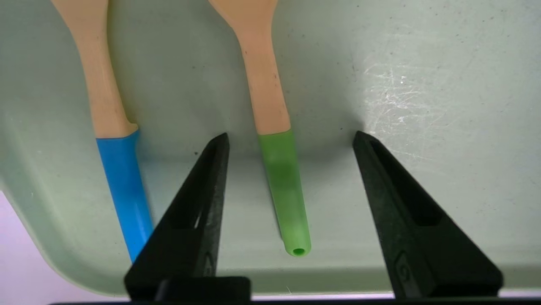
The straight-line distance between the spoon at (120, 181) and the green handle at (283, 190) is 0.069 metres.
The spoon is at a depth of 0.114 metres.
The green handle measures 0.014 metres across.
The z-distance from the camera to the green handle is 0.117 metres.
